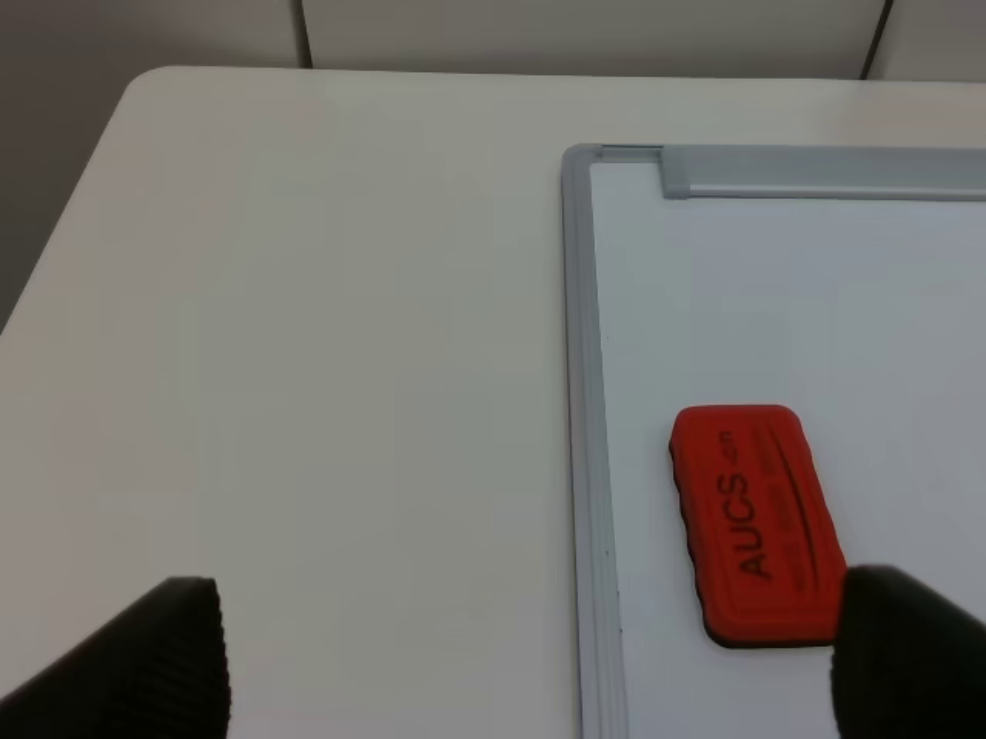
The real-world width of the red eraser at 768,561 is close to 57 millimeters.
